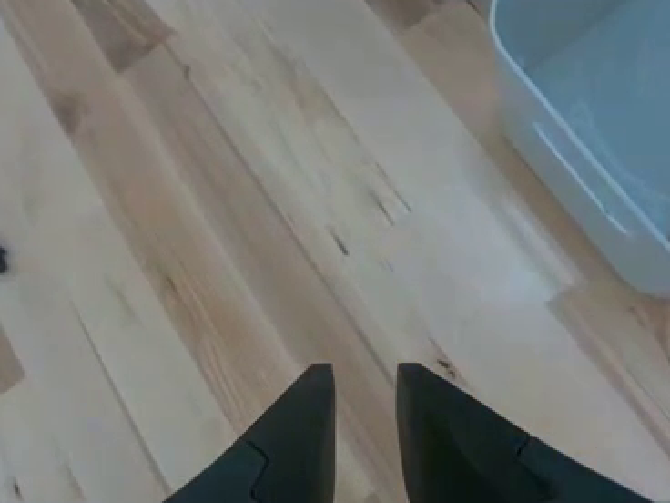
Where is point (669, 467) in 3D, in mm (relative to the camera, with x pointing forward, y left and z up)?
(246, -138, -90)

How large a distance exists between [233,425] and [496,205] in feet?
0.538

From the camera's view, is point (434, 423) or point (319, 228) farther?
point (319, 228)

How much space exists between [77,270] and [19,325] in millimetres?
46

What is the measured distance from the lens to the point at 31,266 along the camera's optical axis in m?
0.324

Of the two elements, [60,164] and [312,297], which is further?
[60,164]

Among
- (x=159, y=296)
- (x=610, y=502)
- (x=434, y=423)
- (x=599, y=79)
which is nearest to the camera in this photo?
(x=610, y=502)

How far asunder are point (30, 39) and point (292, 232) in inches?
8.25

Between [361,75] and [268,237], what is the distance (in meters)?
0.095

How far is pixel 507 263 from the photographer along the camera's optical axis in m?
0.275

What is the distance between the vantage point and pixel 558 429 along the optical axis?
0.257 metres

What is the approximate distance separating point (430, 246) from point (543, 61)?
0.103 meters

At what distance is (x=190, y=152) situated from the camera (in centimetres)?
31.8

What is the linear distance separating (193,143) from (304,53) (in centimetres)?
7.5

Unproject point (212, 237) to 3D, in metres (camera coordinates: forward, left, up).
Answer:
(0.306, 0.064, 0.007)

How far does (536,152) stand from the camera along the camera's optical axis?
266 millimetres

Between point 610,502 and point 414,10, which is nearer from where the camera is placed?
point 610,502

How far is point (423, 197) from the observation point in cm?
28.9

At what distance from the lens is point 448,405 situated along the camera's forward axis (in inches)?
3.38

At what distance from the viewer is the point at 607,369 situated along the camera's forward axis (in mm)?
258

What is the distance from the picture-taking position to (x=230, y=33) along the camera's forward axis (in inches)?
12.88

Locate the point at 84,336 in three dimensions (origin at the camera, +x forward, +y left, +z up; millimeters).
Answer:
(309, 135, -46)

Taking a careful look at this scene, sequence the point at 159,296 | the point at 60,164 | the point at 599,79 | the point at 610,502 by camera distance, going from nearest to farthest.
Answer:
the point at 610,502, the point at 599,79, the point at 159,296, the point at 60,164
